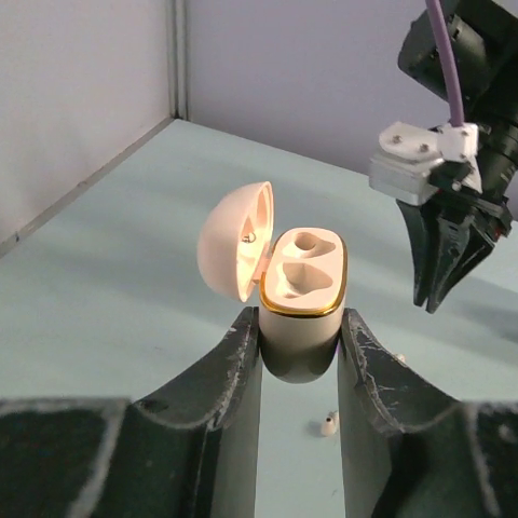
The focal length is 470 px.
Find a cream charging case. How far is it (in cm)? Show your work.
Position in the image: (295, 267)
Edges: (226, 195), (333, 345)
Span in the image = sqrt((333 - 226)**2 + (345 - 195)**2) = 184 px
True span ~ 5.0 cm
Distance = focal length * true span / span in the image = 470 * 5.0 / 184 = 12.8 cm
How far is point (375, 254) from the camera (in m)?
0.68
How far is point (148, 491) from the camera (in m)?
0.04
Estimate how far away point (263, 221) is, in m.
0.13
